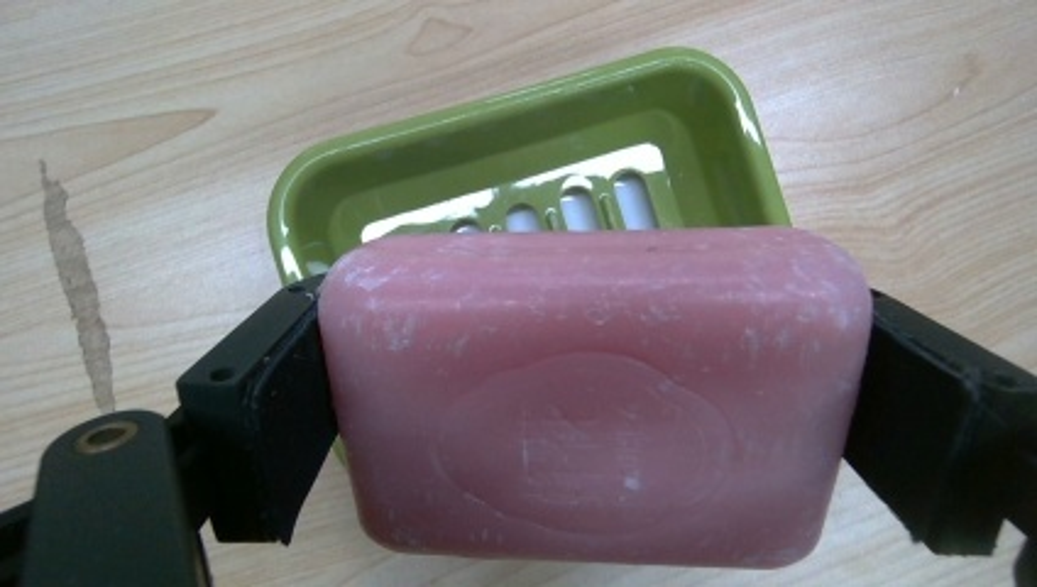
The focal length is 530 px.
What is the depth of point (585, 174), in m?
0.162
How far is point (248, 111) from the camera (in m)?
0.166
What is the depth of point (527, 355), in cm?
7.3
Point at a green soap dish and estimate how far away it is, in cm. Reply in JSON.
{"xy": [514, 157], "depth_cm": 15.5}
